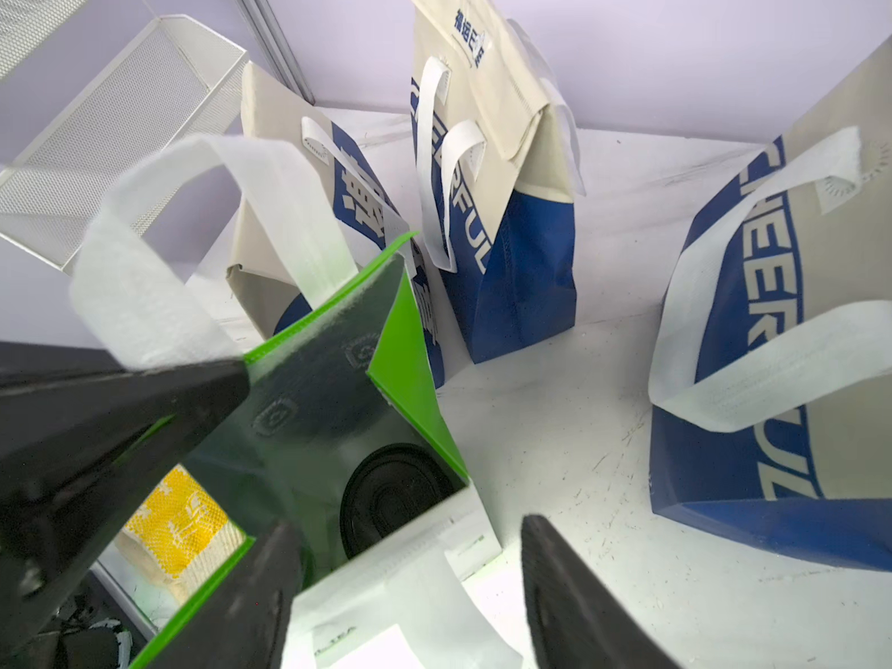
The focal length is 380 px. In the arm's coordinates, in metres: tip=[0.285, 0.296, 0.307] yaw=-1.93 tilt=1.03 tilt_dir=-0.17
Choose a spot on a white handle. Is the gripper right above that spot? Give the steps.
White handle: pixel (855, 343)
Going straight down, the gripper lands at: (500, 557)
Gap right in the picture ≈ 0.152 m
Gap up in the picture ≈ 0.061 m
Picture right, in the arm's axes = (cos(yaw), sin(yaw)) = (cos(-1.93), sin(-1.93)) = (-0.352, -0.936)
Picture up, in the arm's axes = (-sin(yaw), cos(yaw)) = (0.936, -0.352)
Move = gap right × picture right + gap up × picture up = 0.152 × (-0.352, -0.936) + 0.061 × (0.936, -0.352) = (0.004, -0.164) m
New position = tip + move = (0.285, 0.296) + (0.004, -0.164) = (0.289, 0.132) m
Distance to move = √(0.004² + (-0.164)²) = 0.164 m
Lined up (within 0.02 m)? 0.164 ≥ 0.02, so no
